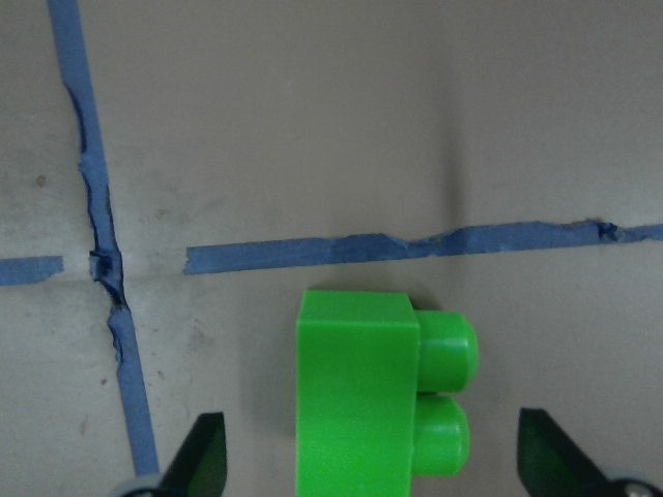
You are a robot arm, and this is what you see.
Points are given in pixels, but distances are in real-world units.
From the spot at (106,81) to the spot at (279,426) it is fourteen centimetres.
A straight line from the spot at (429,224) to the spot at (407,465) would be eight centimetres long.
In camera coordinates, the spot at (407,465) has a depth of fifteen centimetres.
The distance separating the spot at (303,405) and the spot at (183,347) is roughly six centimetres.
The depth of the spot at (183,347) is eighteen centimetres.
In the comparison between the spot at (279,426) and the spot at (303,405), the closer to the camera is the spot at (303,405).
